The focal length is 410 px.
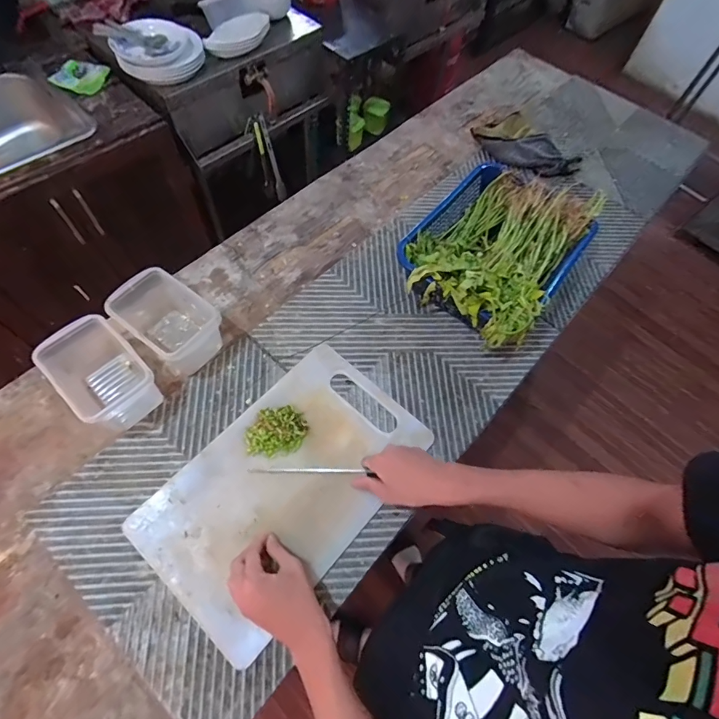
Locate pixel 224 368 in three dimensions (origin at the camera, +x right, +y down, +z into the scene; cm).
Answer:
(-22.2, 1.5, 68.0)

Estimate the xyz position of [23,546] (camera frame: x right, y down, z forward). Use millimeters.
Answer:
(-449, 250, 550)

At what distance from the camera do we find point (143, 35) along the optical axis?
1.076 meters

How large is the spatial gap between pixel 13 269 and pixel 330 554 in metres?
1.168

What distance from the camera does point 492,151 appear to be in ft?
3.058

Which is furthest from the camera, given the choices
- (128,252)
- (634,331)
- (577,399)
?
(634,331)

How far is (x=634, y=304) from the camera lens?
2052 millimetres

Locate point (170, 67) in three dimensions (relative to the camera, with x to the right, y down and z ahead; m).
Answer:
(-0.510, -0.790, 1.113)

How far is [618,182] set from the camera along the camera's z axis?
40.22 inches

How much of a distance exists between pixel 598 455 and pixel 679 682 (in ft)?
5.357

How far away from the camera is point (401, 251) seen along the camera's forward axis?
0.714 meters

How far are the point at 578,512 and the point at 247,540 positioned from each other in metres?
0.419

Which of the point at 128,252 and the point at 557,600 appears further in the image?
the point at 128,252

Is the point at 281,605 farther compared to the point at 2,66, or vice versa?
the point at 2,66

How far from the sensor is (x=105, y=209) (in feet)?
3.741

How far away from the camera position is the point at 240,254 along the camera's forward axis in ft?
2.598

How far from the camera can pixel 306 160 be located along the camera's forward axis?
66.95 inches

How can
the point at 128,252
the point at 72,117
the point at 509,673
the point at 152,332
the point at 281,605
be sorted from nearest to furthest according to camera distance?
the point at 509,673
the point at 281,605
the point at 152,332
the point at 72,117
the point at 128,252

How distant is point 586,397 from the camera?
5.732ft

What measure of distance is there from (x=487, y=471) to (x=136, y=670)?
19.33 inches

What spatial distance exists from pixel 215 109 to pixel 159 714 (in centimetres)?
141.5

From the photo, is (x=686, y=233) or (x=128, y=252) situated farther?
(x=686, y=233)

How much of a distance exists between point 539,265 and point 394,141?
1.560 ft
